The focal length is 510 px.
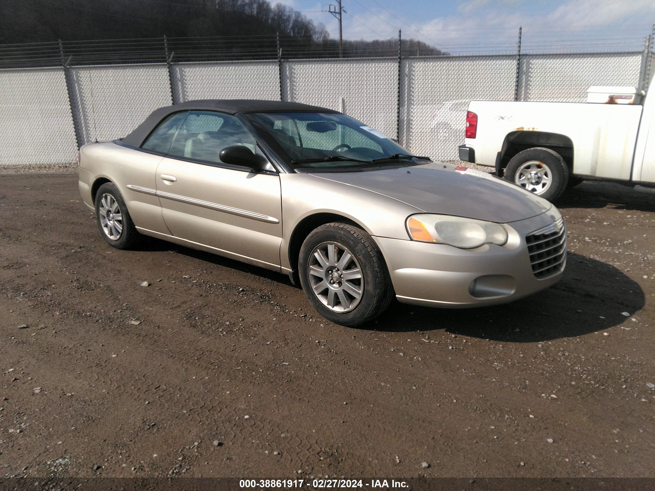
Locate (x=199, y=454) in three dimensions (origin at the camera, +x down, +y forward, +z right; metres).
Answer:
(0.95, 2.30, -0.58)

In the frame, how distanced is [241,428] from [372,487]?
0.72 m

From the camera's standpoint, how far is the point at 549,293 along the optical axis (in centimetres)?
425

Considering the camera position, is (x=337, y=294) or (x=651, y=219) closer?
(x=337, y=294)

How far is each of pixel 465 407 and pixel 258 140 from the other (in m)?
2.54

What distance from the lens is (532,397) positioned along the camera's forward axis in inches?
109

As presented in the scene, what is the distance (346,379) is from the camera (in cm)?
294

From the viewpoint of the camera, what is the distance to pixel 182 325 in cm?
365

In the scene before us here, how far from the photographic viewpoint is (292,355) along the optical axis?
322cm

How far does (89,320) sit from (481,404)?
9.11 ft

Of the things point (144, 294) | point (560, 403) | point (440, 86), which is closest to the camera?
point (560, 403)

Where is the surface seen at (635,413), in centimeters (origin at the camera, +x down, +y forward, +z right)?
(87, 264, 160)

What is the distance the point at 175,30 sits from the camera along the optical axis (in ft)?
188

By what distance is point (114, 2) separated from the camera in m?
58.2

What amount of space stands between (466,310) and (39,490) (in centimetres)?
296

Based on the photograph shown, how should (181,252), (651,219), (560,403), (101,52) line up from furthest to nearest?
(101,52)
(651,219)
(181,252)
(560,403)

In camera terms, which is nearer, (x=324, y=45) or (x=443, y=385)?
(x=443, y=385)

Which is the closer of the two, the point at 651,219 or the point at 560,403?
the point at 560,403

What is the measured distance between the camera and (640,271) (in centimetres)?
480

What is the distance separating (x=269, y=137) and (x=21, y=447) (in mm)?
2696

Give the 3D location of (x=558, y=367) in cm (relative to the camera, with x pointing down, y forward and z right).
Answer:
(74, 309, 141)

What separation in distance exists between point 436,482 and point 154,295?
2856 millimetres

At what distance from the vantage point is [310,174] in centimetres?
378
